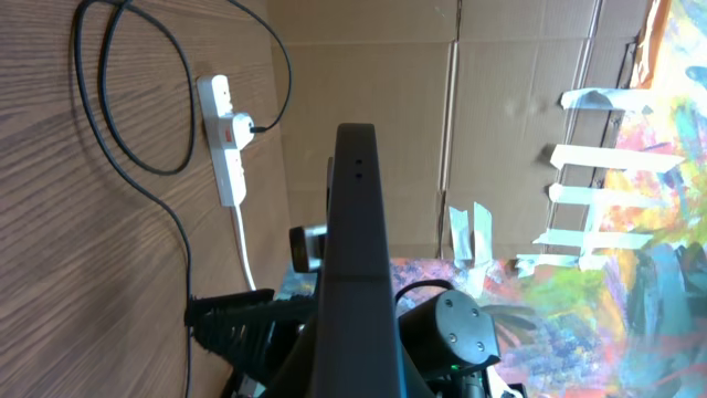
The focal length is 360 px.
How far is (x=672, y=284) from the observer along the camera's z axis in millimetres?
1061

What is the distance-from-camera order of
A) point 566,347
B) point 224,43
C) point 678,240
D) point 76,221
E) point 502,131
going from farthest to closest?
1. point 566,347
2. point 678,240
3. point 502,131
4. point 224,43
5. point 76,221

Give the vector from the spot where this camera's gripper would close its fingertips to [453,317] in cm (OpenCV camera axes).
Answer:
(7.6, 5.6, 17.7)

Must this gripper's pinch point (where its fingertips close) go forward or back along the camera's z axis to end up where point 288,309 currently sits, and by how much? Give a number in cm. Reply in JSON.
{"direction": "forward", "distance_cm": 14.3}

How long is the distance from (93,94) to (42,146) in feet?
0.25

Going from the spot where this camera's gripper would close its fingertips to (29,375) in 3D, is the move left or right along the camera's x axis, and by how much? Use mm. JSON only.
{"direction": "left", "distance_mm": 243}

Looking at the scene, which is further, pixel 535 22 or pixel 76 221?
pixel 535 22

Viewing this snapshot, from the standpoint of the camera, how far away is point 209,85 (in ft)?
1.67

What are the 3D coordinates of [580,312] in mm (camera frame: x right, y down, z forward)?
(712, 355, 1121)

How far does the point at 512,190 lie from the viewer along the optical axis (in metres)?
0.97

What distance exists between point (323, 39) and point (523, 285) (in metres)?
0.91

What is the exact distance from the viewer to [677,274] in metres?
1.05

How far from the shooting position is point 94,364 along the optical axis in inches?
12.84

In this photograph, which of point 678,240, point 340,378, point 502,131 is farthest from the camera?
point 678,240

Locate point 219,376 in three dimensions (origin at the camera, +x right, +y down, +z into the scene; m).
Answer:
(-0.220, 0.287, 0.579)

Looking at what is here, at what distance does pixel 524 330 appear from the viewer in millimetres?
1165

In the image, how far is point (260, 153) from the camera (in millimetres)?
787

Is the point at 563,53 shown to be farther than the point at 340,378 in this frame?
Yes

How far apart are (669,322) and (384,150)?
1.05 m

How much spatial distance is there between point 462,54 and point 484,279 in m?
0.65

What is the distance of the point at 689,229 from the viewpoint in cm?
98.5

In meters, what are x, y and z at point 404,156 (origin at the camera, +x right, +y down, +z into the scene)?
(0.133, -0.114, 0.952)

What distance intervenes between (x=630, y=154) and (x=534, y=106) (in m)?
0.29

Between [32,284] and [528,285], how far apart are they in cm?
114.9

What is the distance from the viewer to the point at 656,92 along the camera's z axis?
84.4 centimetres

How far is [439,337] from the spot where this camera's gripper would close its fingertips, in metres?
0.18

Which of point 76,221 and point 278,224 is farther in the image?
point 278,224
